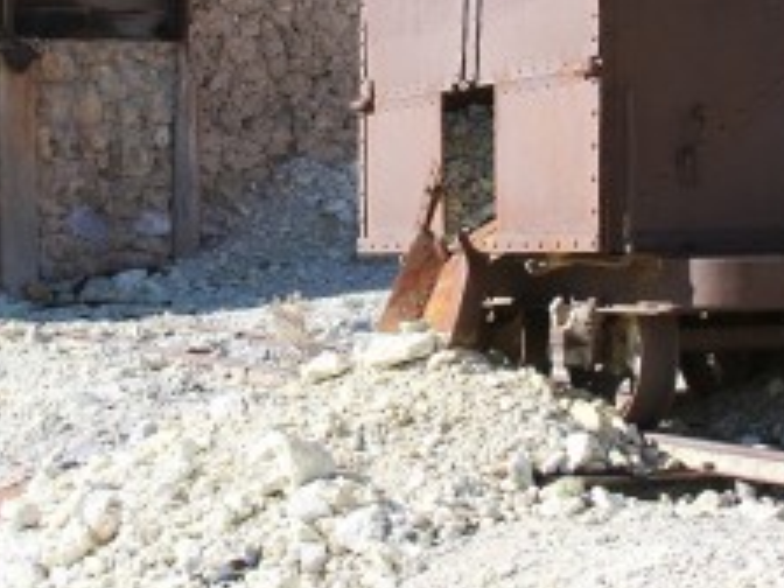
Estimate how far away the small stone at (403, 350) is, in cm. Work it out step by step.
Edges: (358, 352), (440, 347)
Real size ≈ 34.6 cm
Size in the image = √((440 - 358)² + (352 - 347)²) = 82 px
Focal length ≈ 1950 px
Distance = focal length · real size / size in the image = 1950 · 34.6 / 82 = 822.8 cm
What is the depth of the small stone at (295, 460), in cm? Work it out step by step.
Edges: (254, 460), (335, 460)
Real size ≈ 27.5 cm
Size in the image = 335 - 254 = 81 px
Distance = focal length · real size / size in the image = 1950 · 27.5 / 81 = 662.0 cm
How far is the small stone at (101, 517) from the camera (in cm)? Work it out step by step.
Edges: (101, 490), (101, 544)
Real size ≈ 18.7 cm
Size in the image = 544 - 490 = 54 px
Distance = focal length · real size / size in the image = 1950 · 18.7 / 54 = 675.3 cm
